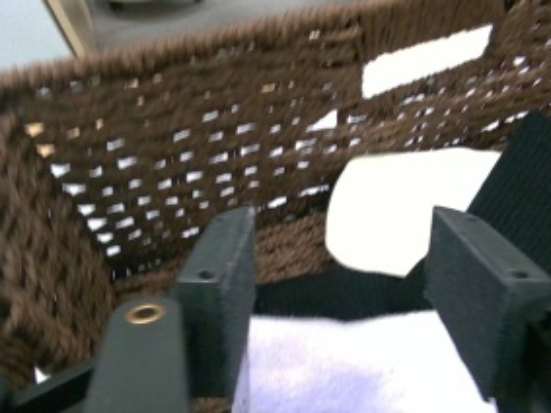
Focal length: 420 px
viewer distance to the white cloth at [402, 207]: 21 cm.
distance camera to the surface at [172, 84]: 17 cm.
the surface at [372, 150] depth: 23 cm.
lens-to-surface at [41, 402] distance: 7 cm.
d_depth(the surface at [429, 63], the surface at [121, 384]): 15 cm.
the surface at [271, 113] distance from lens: 19 cm.
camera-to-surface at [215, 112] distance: 18 cm.
